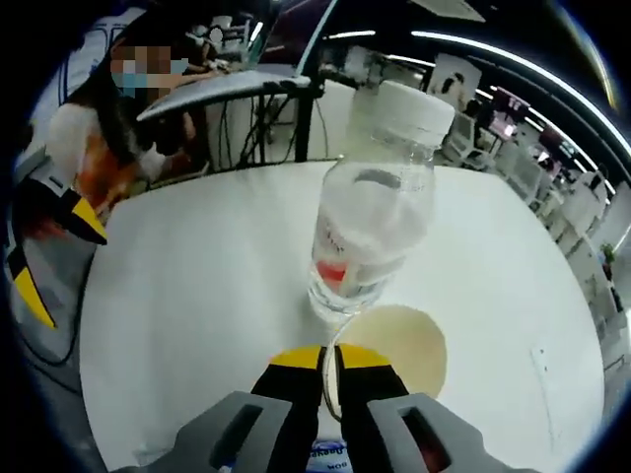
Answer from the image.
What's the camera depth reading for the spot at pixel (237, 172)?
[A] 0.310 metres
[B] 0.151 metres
[A] 0.310 metres
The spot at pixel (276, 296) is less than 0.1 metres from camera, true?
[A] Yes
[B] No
[B] No
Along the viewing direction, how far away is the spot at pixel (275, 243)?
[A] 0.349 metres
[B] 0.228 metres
[B] 0.228 metres
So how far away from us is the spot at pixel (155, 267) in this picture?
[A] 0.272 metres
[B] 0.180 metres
[B] 0.180 metres
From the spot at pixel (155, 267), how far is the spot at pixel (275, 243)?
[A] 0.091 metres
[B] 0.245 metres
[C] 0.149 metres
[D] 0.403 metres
[C] 0.149 metres
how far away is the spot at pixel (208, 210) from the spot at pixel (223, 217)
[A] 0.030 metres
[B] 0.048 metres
[A] 0.030 metres
